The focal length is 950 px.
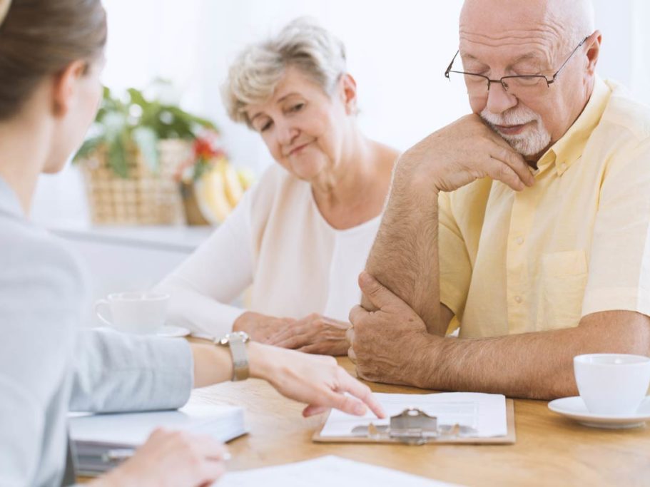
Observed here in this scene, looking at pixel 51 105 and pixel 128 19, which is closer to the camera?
pixel 51 105

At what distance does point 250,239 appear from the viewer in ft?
8.08

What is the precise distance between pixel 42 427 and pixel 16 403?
0.08 meters

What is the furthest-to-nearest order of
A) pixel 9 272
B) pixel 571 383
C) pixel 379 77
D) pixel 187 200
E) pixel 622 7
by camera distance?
pixel 187 200 → pixel 379 77 → pixel 622 7 → pixel 571 383 → pixel 9 272

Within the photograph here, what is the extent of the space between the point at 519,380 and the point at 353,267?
3.18 ft

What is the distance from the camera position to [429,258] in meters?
1.74

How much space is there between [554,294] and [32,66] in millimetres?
1006

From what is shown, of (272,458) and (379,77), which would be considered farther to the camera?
(379,77)

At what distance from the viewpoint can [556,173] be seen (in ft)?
5.45

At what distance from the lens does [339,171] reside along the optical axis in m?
2.39

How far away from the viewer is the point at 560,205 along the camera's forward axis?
1636mm

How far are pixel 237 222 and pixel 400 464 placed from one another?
146 centimetres

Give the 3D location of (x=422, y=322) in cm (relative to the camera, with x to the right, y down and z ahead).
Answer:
(16, 13, 158)

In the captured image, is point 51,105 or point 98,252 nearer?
point 51,105

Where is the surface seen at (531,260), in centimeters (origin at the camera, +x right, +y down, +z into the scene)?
(36, 3, 167)

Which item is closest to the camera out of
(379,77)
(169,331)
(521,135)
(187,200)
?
(521,135)

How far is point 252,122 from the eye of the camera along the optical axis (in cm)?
241

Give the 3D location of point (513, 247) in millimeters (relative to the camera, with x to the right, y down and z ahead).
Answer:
(335, 8, 1692)

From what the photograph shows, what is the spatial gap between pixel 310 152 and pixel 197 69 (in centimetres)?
197

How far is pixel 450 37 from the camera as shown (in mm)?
2822

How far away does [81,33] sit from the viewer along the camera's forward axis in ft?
3.05

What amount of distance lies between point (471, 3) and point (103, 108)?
256 centimetres

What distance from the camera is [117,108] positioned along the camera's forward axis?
3937 mm
